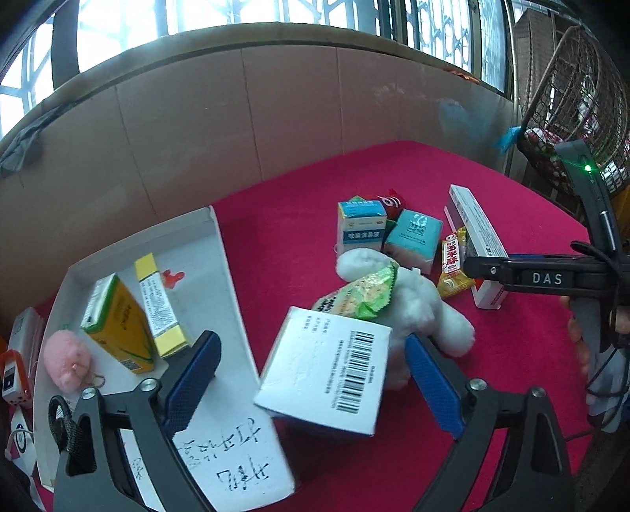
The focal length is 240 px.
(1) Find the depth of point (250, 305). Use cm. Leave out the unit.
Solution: 21.7
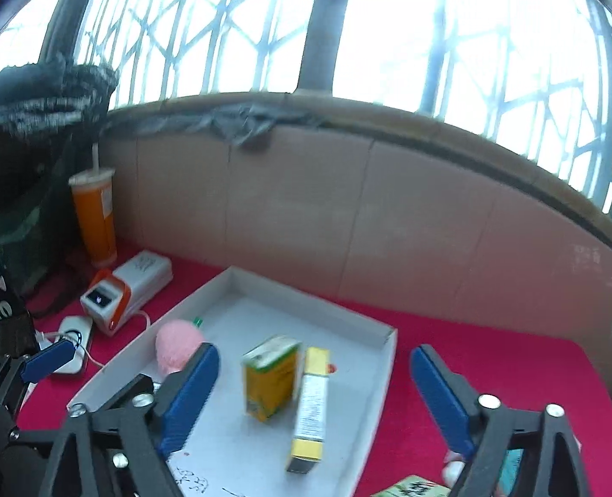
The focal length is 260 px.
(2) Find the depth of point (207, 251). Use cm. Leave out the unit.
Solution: 43.9
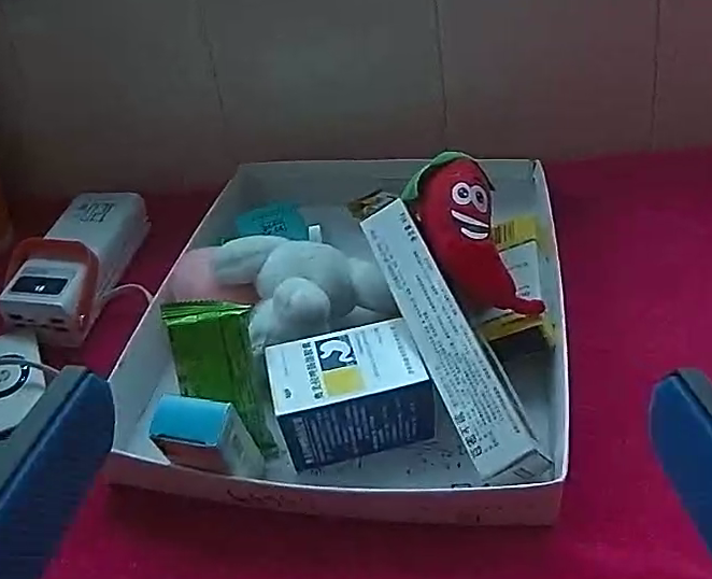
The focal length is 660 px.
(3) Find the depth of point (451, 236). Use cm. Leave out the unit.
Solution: 37.3
